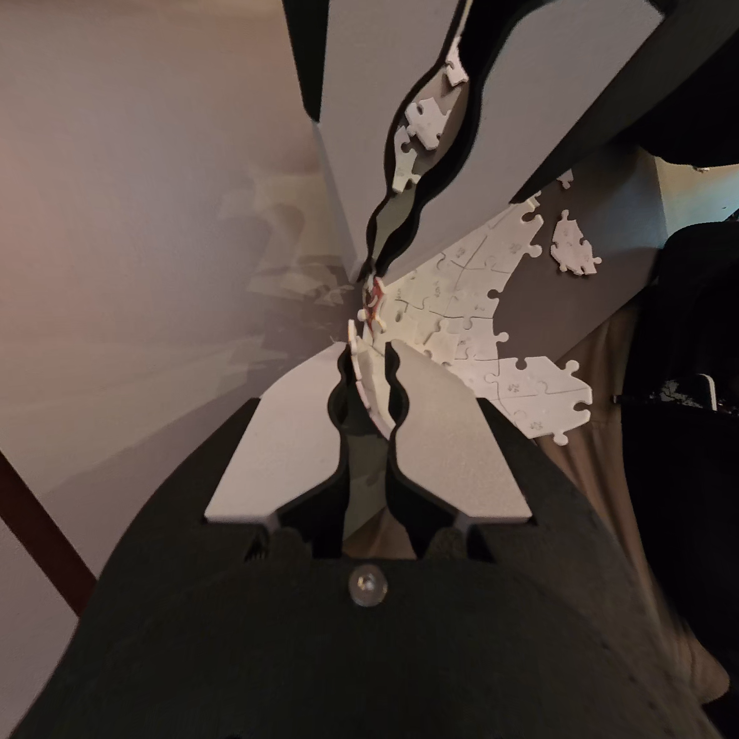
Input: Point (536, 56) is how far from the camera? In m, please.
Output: I'd estimate 0.065 m.
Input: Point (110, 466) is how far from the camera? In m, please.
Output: I'd estimate 0.113 m.
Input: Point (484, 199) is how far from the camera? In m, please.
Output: I'd estimate 0.091 m.
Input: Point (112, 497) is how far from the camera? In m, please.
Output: I'd estimate 0.113 m.
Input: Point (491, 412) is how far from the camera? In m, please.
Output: I'd estimate 0.088 m.
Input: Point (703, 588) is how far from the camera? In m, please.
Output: I'd estimate 0.214 m.
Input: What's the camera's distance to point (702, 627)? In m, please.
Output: Maybe 0.219 m.
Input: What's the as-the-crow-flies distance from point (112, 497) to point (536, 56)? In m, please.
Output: 0.177 m or so.
